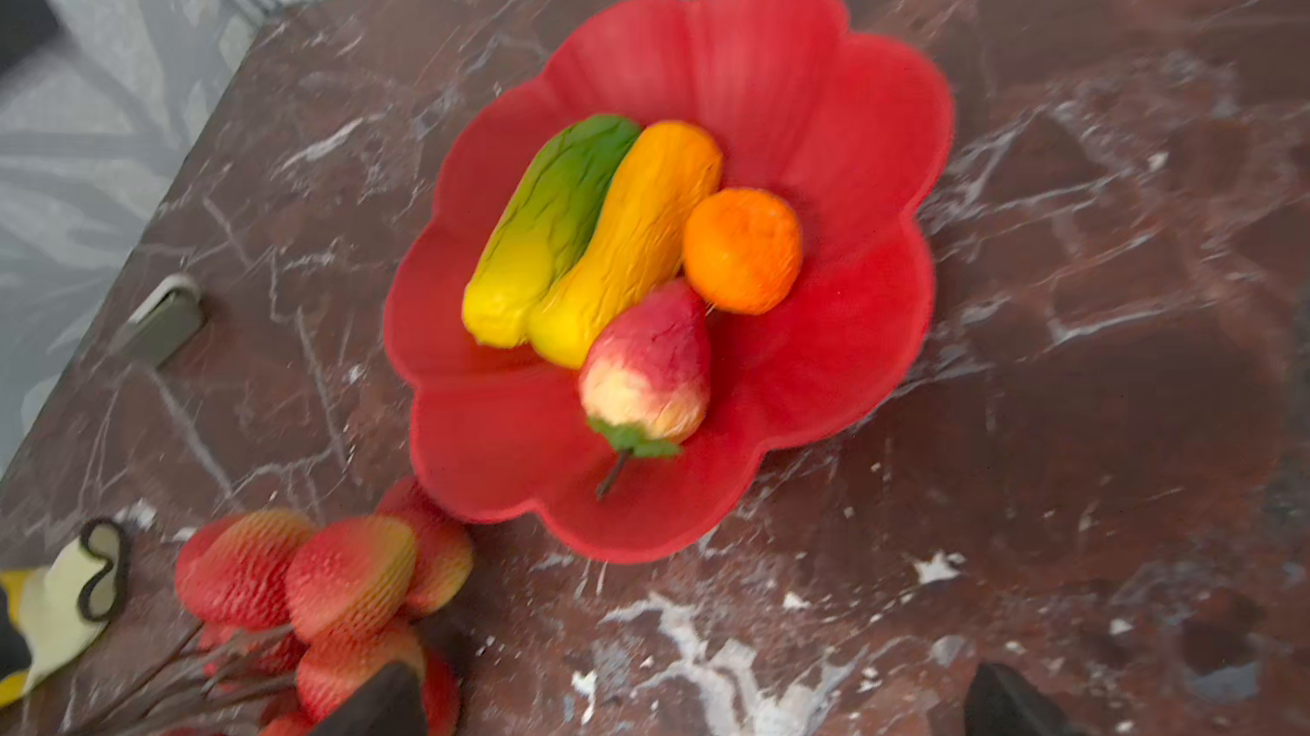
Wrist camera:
<question>how far away is the red scalloped fruit bowl at pixel (823, 106) from the camera in this shot
Give it in cm.</question>
<answer>25.8 centimetres</answer>
<question>Which of these is closer to the viewer: the small orange at pixel (741, 226) or the green-yellow oblong fruit at pixel (548, 219)?</question>
<answer>the small orange</answer>
<question>Can you estimate how wide the small orange at pixel (741, 226) actually is in cm?</question>
<answer>4.7 centimetres</answer>
<question>how far is it the small orange at pixel (741, 226) to the red scalloped fruit bowl at pixel (823, 106)
Give it in cm.</question>
<answer>7.1 centimetres</answer>
